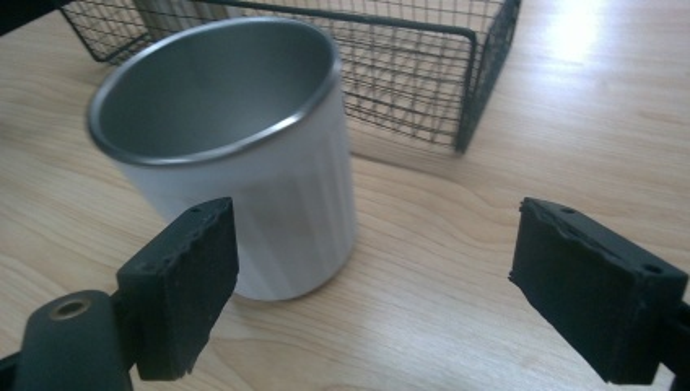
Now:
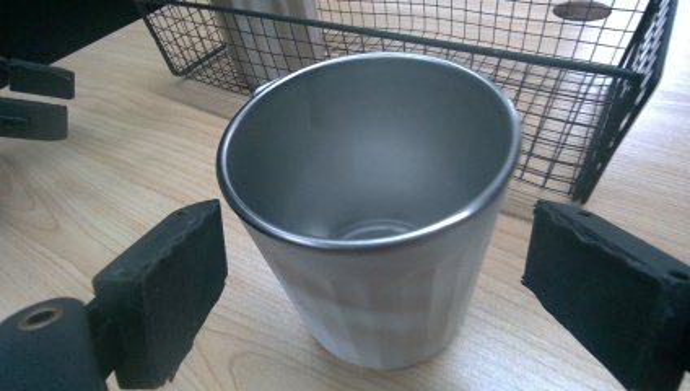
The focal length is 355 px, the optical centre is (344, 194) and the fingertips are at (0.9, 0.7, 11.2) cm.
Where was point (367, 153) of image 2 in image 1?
[242, 111]
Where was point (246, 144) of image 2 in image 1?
[127, 102]
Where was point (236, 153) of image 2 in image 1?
[114, 111]
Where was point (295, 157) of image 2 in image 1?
[186, 117]
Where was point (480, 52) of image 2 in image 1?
[354, 20]
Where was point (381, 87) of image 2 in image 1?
[254, 49]
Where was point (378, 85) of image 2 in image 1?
[251, 47]
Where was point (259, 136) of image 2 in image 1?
[142, 95]
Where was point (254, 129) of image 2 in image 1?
[136, 89]
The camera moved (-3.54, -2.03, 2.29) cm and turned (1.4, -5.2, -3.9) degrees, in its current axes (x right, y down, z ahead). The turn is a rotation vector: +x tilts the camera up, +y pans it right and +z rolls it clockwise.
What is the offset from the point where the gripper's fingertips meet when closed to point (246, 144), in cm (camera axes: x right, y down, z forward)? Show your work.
Match in image 1: (127, 102)
Lens distortion: small
Without the rotation = (127, 102) rotated by (-1.4, 5.2, 3.9) degrees = (176, 103)
Parallax in x = 176 - 246 = -70 px
Pixels from centre = 176 - 344 = -168 px
Depth = (focal length · move right - pixels from centre · move ahead) / parallax = (355 · (-3.54) - (-168) · 2.29) / (-70) = (-1256.7 - (-384.72)) / (-70) = -871.98 / (-70) = 12.5 cm
Right of the camera = (x - centre x) · depth / focal length = (246 - 344) · 12.5 / 355 = -3.5 cm
Down from the camera = (y - centre y) · depth / focal length = (144 - 194) · 12.5 / 355 = -1.8 cm
From the fingertips = (right, down, depth) - fingertips = (-3.5, -1.8, 12.5) - (0.9, 0.7, 11.2) = (-4.4, -2.5, 1.3) cm
Is that point where the fingertips would close? no
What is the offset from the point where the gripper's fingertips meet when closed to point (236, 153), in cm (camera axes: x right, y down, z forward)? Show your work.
Match in image 1: (114, 111)
Lens distortion: small
Without the rotation = (114, 111) rotated by (-1.4, 5.2, 3.9) degrees = (164, 111)
Parallax in x = 164 - 236 = -72 px
Pixels from centre = 164 - 344 = -180 px
Depth = (focal length · move right - pixels from centre · move ahead) / parallax = (355 · (-3.54) - (-180) · 2.29) / (-72) = (-1256.7 - (-412.2)) / (-72) = -844.5 / (-72) = 11.7 cm
Right of the camera = (x - centre x) · depth / focal length = (236 - 344) · 11.7 / 355 = -3.6 cm
Down from the camera = (y - centre y) · depth / focal length = (153 - 194) · 11.7 / 355 = -1.4 cm
From the fingertips = (right, down, depth) - fingertips = (-3.6, -1.4, 11.7) - (0.9, 0.7, 11.2) = (-4.5, -2.1, 0.5) cm
Is that point where the fingertips would close? maybe
